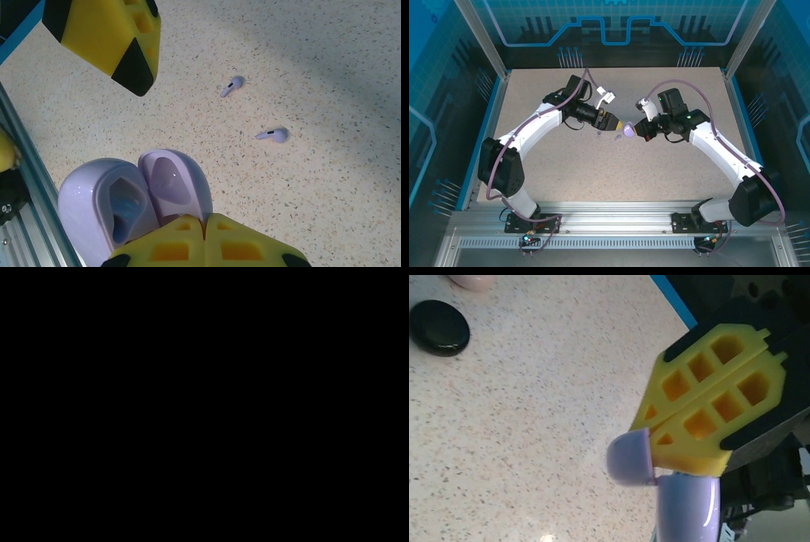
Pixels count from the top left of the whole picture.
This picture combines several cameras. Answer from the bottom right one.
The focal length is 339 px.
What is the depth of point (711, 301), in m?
0.640
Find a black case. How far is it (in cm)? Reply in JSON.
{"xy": [438, 326], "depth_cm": 27.9}
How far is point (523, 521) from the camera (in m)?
0.306
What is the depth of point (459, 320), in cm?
29.3
